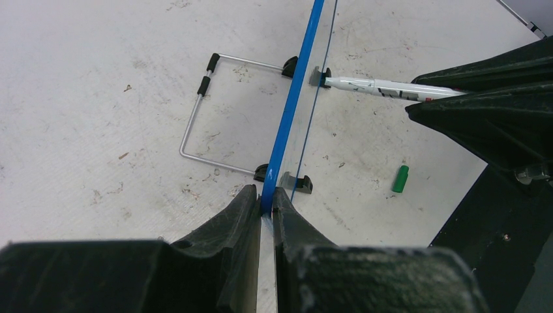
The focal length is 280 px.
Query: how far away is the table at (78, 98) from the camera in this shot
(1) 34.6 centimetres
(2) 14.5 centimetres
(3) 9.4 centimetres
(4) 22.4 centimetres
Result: (1) 34.6 centimetres
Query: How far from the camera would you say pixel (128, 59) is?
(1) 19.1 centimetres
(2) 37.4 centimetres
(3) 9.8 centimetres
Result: (2) 37.4 centimetres
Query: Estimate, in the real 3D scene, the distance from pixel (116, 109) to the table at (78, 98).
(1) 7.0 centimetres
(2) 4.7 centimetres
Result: (2) 4.7 centimetres
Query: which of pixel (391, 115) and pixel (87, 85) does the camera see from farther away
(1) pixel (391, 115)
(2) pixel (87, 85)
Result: (1) pixel (391, 115)
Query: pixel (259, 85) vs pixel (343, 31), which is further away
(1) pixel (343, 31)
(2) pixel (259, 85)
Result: (1) pixel (343, 31)
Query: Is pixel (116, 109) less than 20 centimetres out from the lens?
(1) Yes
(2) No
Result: (2) No
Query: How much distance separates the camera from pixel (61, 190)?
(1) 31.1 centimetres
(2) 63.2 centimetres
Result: (1) 31.1 centimetres
